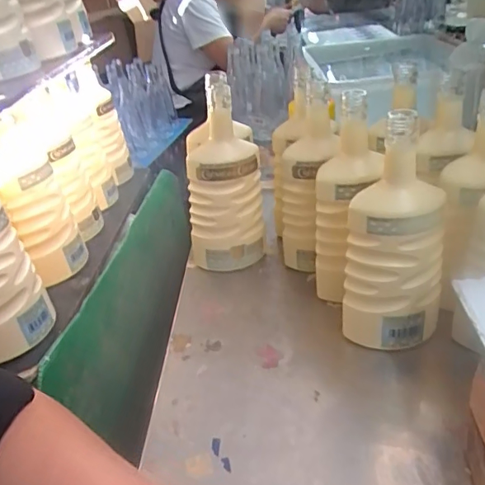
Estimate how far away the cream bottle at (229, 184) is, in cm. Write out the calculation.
Endpoints: (213, 72), (225, 271)
Real span ≈ 28.0 cm
Apparent span = √((225 − 213)² + (271 − 72)²) = 199 px
Focal length ≈ 490 px
Depth = focal length × real span ÷ apparent span = 490 × 28.0 ÷ 199 = 68.9 cm
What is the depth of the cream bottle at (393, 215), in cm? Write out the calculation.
Endpoints: (402, 110), (386, 349)
Real span ≈ 25.4 cm
Apparent span = √((402 − 386)² + (349 − 110)²) = 240 px
Depth = focal length × real span ÷ apparent span = 490 × 25.4 ÷ 240 = 51.9 cm
